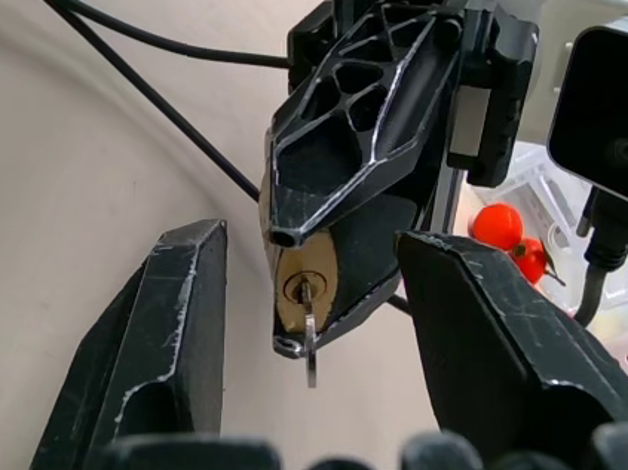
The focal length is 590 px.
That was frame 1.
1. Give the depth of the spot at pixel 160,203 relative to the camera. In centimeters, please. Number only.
24.4
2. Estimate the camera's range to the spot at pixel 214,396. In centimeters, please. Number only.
8.4
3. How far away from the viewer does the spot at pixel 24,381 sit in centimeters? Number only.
17.2
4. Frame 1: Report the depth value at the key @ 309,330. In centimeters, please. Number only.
11.1
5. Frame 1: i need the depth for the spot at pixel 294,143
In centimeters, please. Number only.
10.5
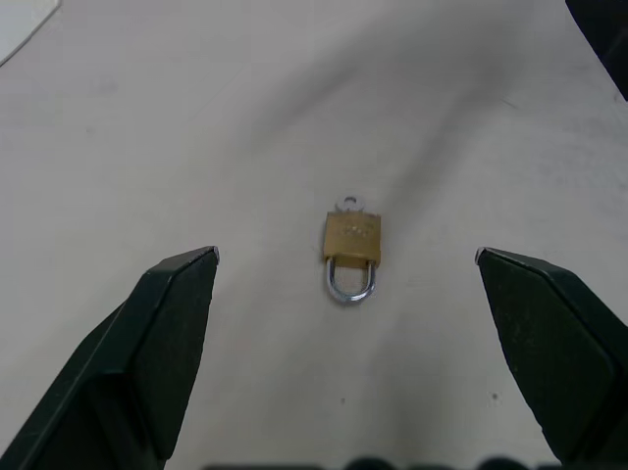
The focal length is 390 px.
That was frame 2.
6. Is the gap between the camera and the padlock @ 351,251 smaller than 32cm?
Yes.
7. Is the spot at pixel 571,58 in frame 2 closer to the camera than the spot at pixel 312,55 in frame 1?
No.
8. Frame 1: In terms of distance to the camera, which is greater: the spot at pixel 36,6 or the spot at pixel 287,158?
spot at pixel 36,6
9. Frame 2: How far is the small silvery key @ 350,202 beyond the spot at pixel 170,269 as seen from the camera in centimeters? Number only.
9.3
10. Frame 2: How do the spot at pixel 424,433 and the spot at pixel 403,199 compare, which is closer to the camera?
spot at pixel 424,433
